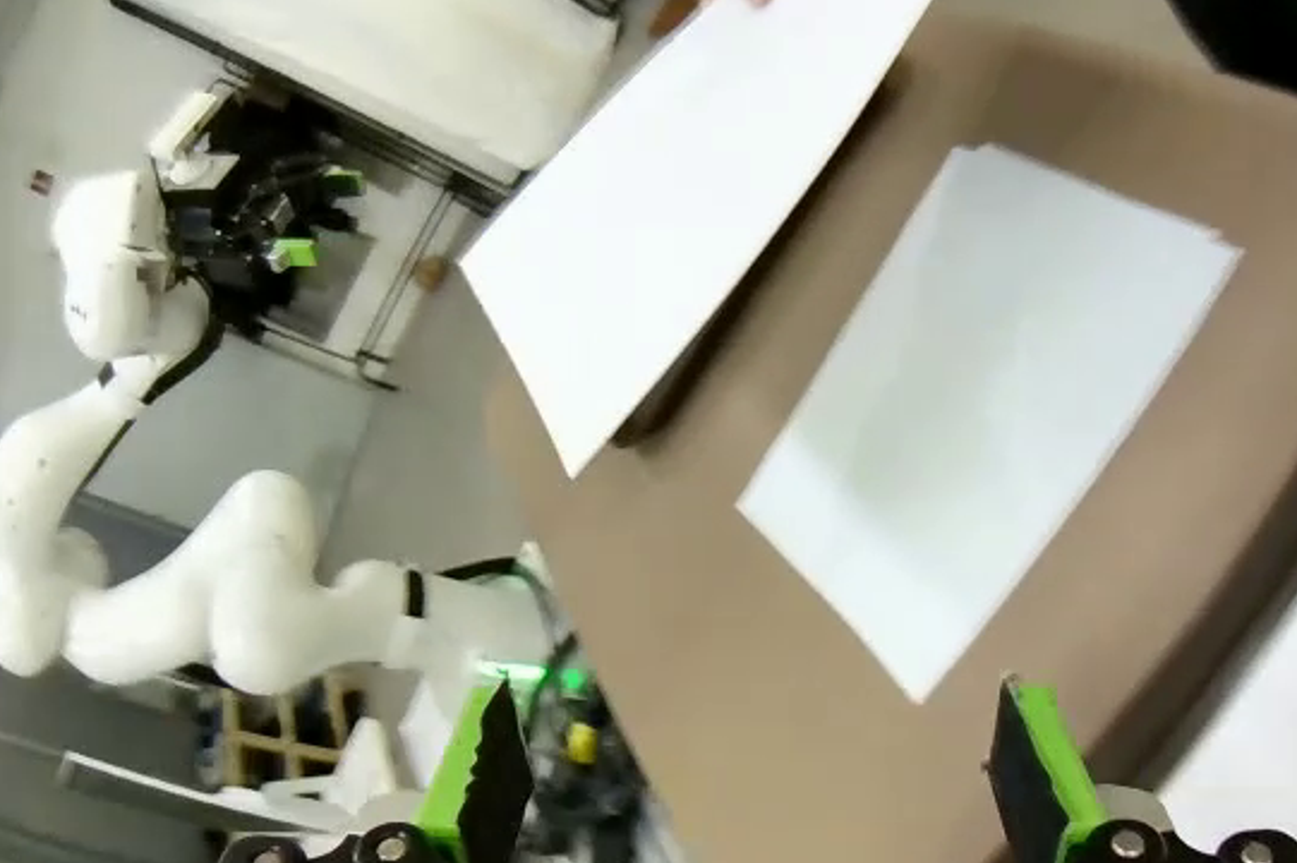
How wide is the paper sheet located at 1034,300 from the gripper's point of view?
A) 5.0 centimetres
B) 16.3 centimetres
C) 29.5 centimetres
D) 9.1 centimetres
C
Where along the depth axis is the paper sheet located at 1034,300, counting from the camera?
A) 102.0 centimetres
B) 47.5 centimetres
B
